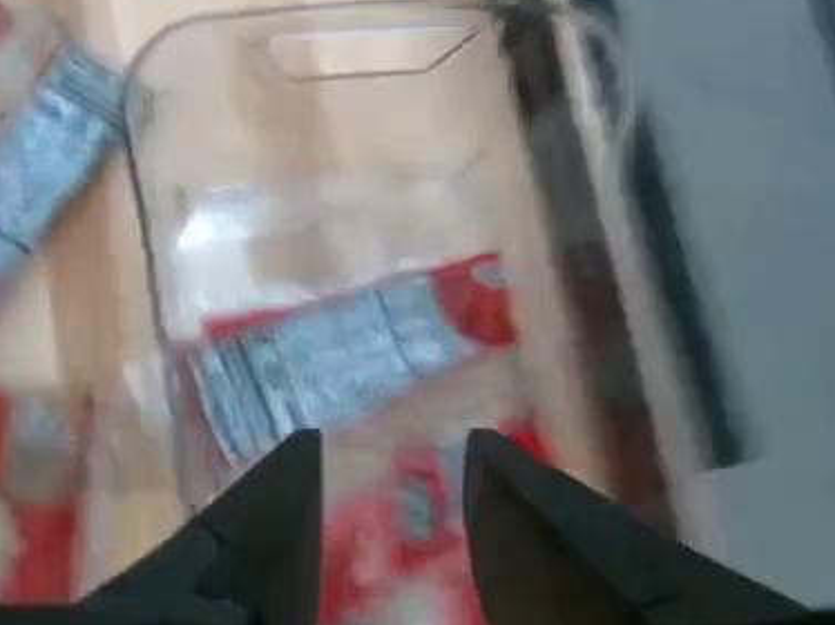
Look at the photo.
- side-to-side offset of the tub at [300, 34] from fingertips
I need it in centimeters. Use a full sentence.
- Measured sideways from the fingers, the position of the tub at [300, 34] is 2.1 cm to the left.
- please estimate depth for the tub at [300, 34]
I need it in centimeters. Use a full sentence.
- The tub at [300, 34] has a depth from the camera of 33.4 cm.
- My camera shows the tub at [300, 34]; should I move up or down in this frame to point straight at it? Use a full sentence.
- Going by the hand-eye camera, the hand must shift toward the tub at [300, 34] up.
